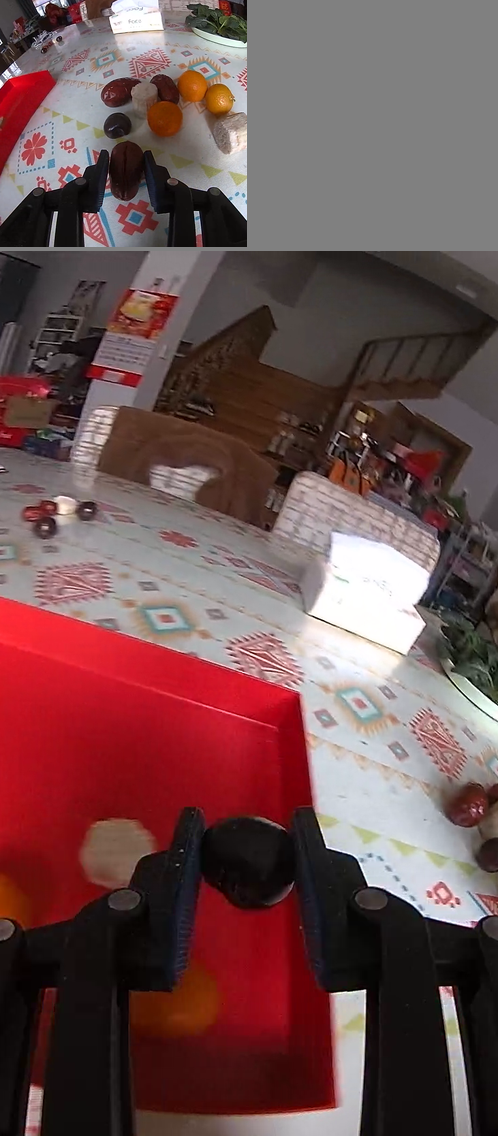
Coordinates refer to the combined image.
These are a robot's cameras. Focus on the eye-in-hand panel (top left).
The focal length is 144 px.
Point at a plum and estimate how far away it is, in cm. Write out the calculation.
Location: (117, 125)
Endpoints: (103, 130), (130, 120)
Size in the image = √((130 − 103)² + (130 − 120)²) = 29 px
Actual size ≈ 2.9 cm
Depth = focal length × actual size ÷ size in the image = 144 × 2.9 ÷ 29 = 14.4 cm
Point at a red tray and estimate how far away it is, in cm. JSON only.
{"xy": [17, 95], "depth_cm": 29.6}
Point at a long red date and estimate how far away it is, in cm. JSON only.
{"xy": [125, 169], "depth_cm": 10.2}
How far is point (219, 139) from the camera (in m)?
0.11
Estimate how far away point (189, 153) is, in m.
0.12
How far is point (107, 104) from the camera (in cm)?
17.0
